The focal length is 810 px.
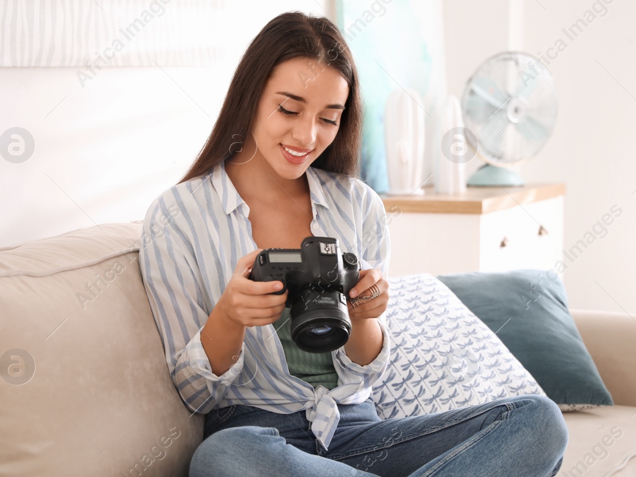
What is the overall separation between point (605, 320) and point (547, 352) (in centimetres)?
28

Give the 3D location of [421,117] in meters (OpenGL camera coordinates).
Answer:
(0.35, 0.41, -2.74)

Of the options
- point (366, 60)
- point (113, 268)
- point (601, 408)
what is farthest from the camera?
point (366, 60)

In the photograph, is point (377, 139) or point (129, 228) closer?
point (129, 228)

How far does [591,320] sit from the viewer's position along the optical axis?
206 cm

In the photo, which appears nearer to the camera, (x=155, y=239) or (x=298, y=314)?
(x=298, y=314)

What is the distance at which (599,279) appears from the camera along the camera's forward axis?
3.30 metres

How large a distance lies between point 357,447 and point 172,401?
1.09ft

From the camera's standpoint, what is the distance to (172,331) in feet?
4.43

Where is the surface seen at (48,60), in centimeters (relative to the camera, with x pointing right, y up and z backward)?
(-51, 34, -156)

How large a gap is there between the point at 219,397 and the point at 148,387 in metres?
0.14

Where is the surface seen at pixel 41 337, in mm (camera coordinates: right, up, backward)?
(-382, -138, -1129)

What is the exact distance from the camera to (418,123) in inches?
107

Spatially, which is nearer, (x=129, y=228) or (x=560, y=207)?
(x=129, y=228)

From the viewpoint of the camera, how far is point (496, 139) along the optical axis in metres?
2.83

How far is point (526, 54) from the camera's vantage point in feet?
8.98

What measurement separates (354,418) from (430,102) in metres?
1.92

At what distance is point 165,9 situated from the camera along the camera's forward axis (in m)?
1.89

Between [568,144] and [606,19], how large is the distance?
0.51 m

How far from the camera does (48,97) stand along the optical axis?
62.2 inches

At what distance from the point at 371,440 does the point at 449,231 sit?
1.24m

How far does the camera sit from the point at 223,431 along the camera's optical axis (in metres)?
1.26

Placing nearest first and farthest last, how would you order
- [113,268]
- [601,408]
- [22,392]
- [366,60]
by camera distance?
[22,392]
[113,268]
[601,408]
[366,60]
